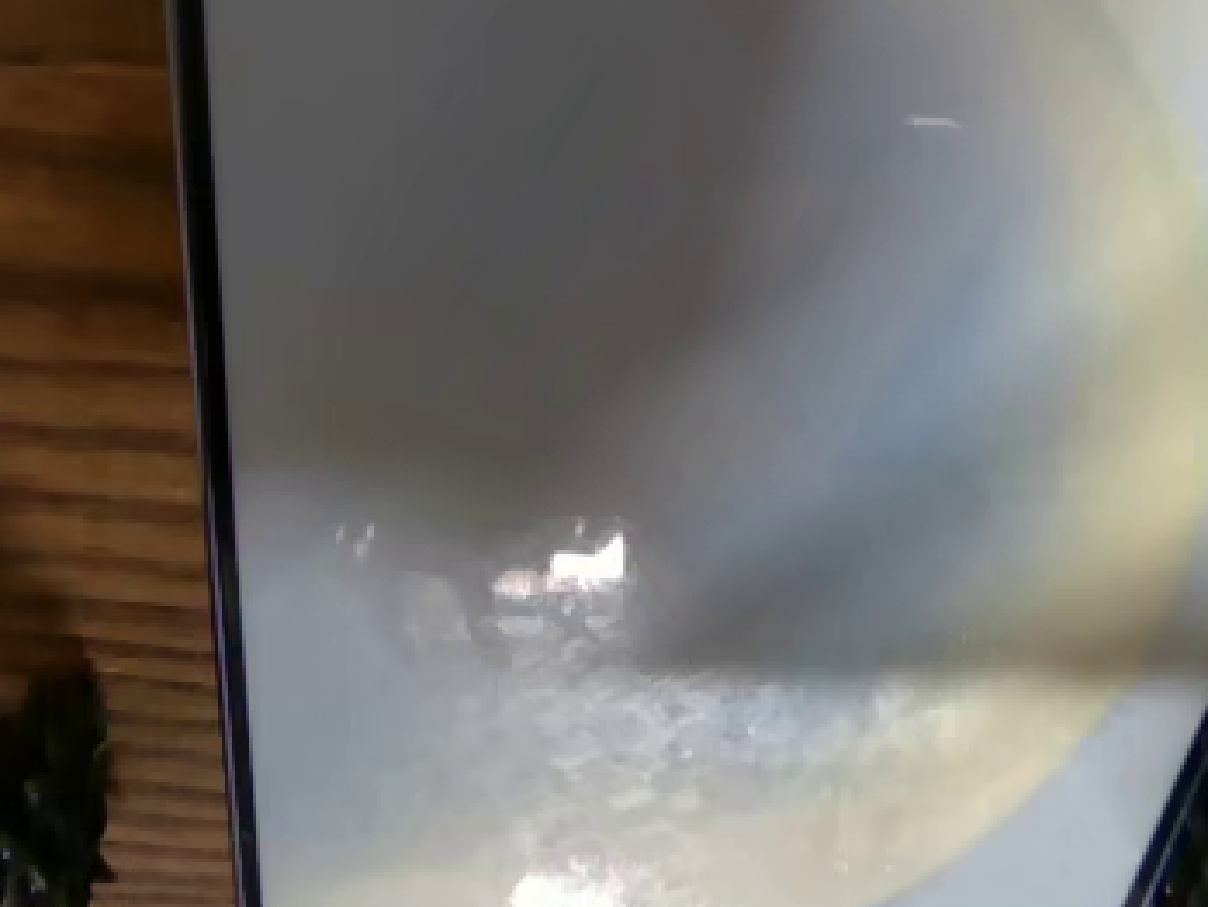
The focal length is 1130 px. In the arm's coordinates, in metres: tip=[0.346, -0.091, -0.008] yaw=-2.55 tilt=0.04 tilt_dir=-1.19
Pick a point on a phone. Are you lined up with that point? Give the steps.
Phone: at (832, 109)
Where the gripper would land: (628, 763)
Offset right in the picture ~ 0.013 m
Offset up in the picture ~ 0.055 m
Picture right, in the arm's axes = (cos(yaw), sin(yaw)) = (cos(-2.55), sin(-2.55)) = (-0.830, -0.558)
Picture up, in the arm's axes = (-sin(yaw), cos(yaw)) = (0.558, -0.830)
Move = offset right * picture right + offset up * picture up = 0.013 * (-0.830, -0.558) + 0.055 * (0.558, -0.830) = (0.020, -0.053) m
Goal = tip + move = (0.346, -0.091) + (0.020, -0.053) = (0.366, -0.144) m
Distance to move = sqrt(0.020**2 + (-0.053)**2) = 0.057 m
Lined up (within 0.02 m)? 0.057 >= 0.02, so no
